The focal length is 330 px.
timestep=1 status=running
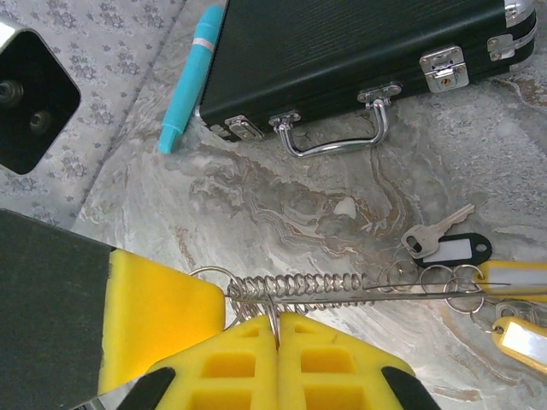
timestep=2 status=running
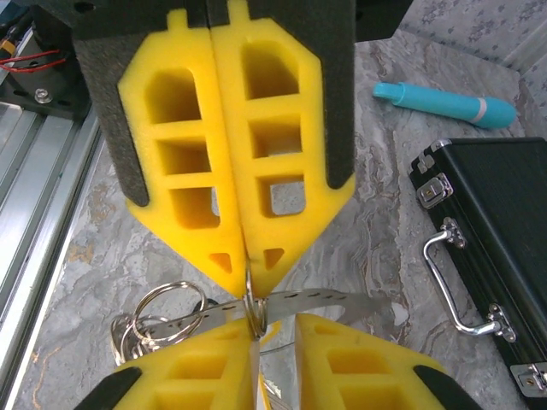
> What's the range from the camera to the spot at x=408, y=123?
474 mm
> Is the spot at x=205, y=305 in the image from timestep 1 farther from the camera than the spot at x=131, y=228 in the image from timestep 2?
No
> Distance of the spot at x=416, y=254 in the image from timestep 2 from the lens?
358 mm
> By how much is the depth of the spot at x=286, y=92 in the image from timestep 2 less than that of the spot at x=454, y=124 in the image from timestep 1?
182 mm
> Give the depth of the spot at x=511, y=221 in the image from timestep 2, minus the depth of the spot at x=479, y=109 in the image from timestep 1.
87 mm
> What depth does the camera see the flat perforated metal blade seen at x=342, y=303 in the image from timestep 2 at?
299 mm
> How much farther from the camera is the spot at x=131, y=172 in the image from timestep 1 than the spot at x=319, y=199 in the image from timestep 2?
476 mm
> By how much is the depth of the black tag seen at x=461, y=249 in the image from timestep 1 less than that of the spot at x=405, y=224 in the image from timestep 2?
154 mm
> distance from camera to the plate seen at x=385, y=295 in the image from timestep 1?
234 mm
